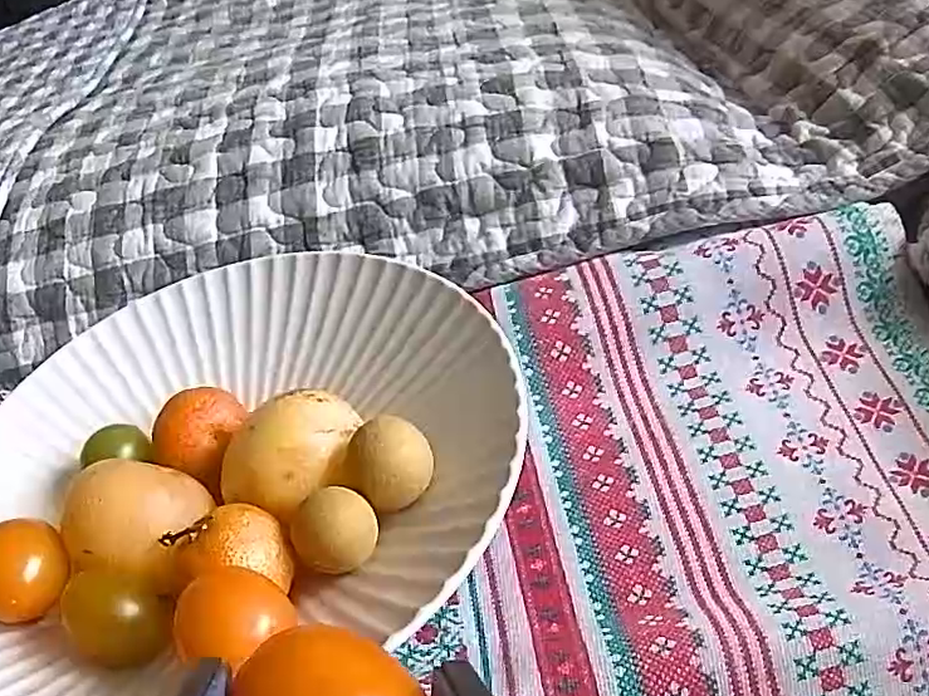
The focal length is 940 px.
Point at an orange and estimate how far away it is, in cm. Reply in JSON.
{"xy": [236, 533], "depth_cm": 25.8}
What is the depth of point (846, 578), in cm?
23.0
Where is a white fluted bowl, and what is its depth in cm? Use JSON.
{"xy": [384, 334], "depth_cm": 32.4}
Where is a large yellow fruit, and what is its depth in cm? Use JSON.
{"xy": [285, 447], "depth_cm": 27.8}
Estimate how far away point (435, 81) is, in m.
0.399
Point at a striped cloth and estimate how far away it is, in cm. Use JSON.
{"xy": [775, 510], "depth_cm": 25.5}
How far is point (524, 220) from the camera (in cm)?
34.9
